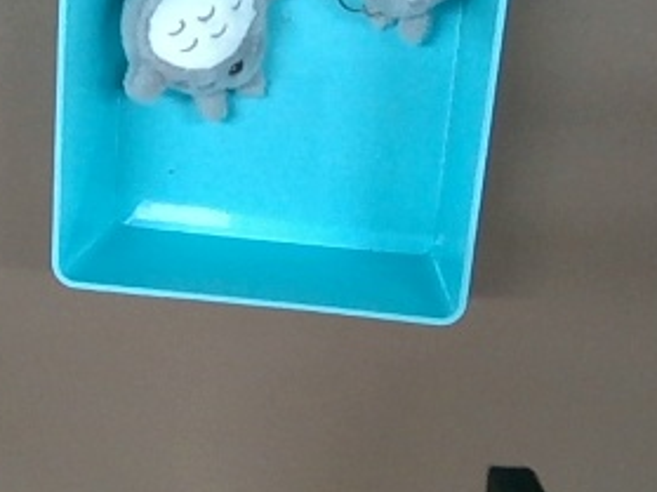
### Using depth, how far is the container at column 290, row 165 from point column 580, row 64? Roughly is fine. Don't use digits.
twenty centimetres

### Which would the camera see as farther away: point column 5, row 457 or point column 462, row 168?
point column 5, row 457

### What distance separates the container at column 290, row 165 from the camera? Roughly is fine. Don't use digits.
sixty-one centimetres

### how far away is point column 90, row 74 from the camera in this shot
Roughly is fine. Don't use digits.
fifty-four centimetres

### What's the depth of point column 580, row 64 in this frame? Roughly is fine. Don't use digits.
fifty-nine centimetres

### Estimate depth: point column 575, row 283. Roughly is fine. Don't use digits.
sixty-three centimetres

### Distance, point column 545, row 415 to point column 5, row 457? Roughly is fine. Don't use digits.
forty centimetres

### Point column 545, row 415 — depth? Roughly is fine. Don't use digits.
sixty-six centimetres

